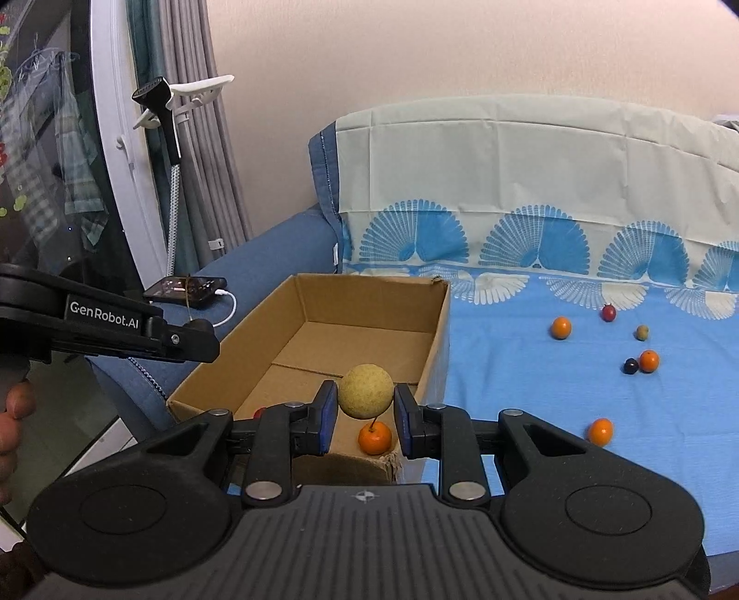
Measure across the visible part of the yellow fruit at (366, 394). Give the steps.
Physical size ≈ 2.2 cm
Edges: (366, 364), (366, 419)
Apparent size = 419 − 364 = 55 px
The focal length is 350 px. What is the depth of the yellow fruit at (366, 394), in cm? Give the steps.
Distance from the camera = focal length × physical size ÷ apparent size = 350 × 2.2 ÷ 55 = 14.0 cm
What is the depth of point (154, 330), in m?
0.13
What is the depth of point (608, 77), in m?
0.58
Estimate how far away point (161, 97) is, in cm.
64.1
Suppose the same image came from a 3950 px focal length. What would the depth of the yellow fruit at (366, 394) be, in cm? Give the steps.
Distance from the camera = focal length × physical size ÷ apparent size = 3950 × 2.2 ÷ 55 = 158.0 cm
